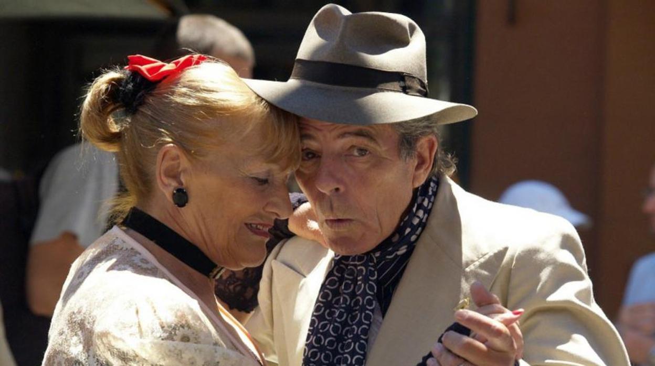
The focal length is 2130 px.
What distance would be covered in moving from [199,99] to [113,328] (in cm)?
70

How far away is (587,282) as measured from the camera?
486 centimetres

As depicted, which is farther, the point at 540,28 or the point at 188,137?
the point at 540,28

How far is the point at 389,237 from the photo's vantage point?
529 centimetres

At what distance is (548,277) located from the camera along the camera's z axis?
481 centimetres

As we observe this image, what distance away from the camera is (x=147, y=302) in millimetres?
4074

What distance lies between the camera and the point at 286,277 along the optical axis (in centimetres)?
566

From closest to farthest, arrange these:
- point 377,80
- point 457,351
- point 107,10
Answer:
1. point 457,351
2. point 377,80
3. point 107,10

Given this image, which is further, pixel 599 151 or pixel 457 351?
pixel 599 151

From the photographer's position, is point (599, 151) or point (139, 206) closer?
point (139, 206)

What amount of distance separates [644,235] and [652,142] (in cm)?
46

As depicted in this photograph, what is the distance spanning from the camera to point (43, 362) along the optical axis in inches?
169

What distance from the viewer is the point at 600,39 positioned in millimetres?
10430

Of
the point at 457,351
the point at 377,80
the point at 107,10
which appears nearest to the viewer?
the point at 457,351

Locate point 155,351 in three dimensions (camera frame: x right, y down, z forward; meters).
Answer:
(-0.32, 0.31, 3.97)

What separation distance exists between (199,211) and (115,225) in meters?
0.25

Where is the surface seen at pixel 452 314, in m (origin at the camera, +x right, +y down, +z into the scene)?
(0.29, 0.31, 5.04)

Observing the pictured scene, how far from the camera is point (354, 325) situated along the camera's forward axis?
16.8ft

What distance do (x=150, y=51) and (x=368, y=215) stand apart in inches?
220

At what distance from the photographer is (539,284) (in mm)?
4801

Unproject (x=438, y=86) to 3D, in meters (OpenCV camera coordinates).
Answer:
(0.58, -0.50, 11.09)

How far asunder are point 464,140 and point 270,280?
5080 millimetres

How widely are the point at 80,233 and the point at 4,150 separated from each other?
2.97 meters
